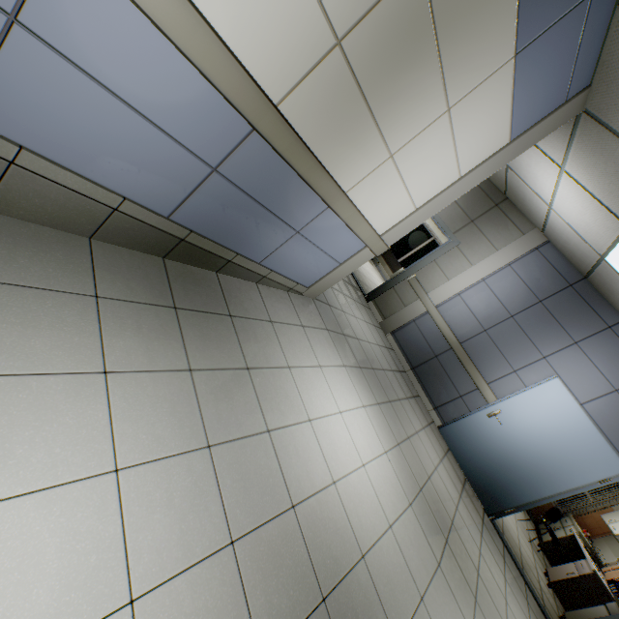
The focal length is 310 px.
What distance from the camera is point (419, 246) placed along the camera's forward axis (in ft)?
38.6

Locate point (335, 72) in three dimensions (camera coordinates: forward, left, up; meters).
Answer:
(1.79, -0.15, 1.38)

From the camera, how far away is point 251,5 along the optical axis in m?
1.41

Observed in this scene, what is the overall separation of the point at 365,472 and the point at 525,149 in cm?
351

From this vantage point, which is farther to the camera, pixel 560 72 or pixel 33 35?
pixel 560 72

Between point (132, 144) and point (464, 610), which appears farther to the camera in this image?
point (464, 610)

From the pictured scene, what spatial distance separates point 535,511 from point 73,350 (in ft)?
37.7

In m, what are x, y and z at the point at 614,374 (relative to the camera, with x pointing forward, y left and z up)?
(4.64, -4.58, -0.98)

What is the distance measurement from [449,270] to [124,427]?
6043 mm

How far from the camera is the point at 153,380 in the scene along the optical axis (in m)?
1.82

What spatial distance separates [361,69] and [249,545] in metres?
2.79

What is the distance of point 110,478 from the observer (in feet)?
4.61

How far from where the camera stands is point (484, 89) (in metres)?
2.31

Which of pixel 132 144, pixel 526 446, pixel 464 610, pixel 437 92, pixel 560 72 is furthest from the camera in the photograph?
pixel 526 446

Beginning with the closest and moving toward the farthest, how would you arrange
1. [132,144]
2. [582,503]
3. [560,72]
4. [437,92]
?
[132,144] → [437,92] → [560,72] → [582,503]

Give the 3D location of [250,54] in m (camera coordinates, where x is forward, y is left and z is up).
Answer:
(1.56, 0.30, 1.29)

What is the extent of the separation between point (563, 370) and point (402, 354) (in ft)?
8.34

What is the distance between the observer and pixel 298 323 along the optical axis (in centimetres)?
342

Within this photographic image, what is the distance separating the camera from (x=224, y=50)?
1.46 metres

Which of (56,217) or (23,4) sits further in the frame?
(56,217)

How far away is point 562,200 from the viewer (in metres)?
4.21

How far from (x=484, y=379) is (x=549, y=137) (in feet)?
12.2

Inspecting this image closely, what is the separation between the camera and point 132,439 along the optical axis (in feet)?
5.13
